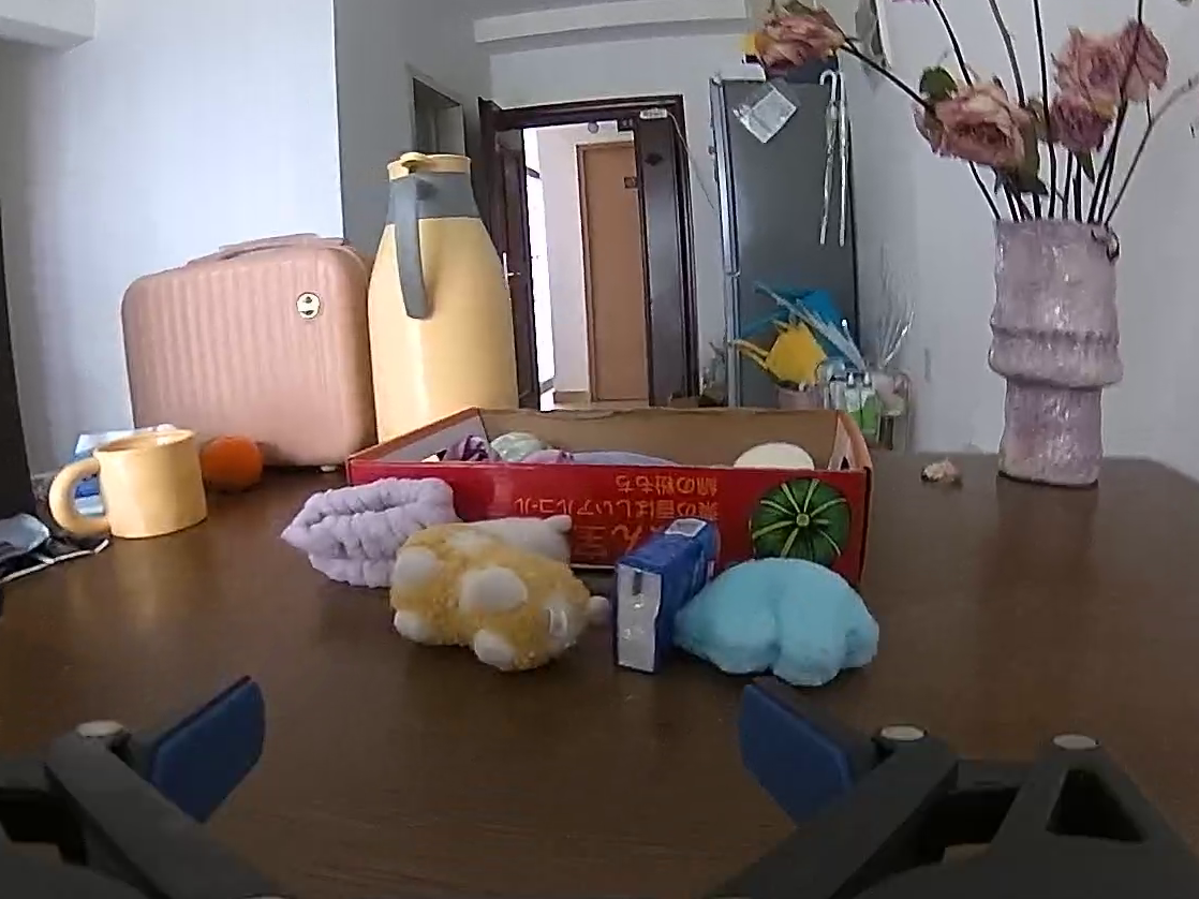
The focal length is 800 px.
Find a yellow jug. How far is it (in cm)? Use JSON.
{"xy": [439, 286], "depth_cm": 70.2}
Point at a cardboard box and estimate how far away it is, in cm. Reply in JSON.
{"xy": [618, 504], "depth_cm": 46.4}
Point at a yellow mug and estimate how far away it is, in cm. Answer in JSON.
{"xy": [147, 475], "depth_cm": 62.8}
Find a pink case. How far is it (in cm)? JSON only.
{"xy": [248, 340], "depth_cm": 80.7}
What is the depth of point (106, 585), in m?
0.520
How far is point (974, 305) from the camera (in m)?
1.439
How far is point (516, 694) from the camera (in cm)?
35.0
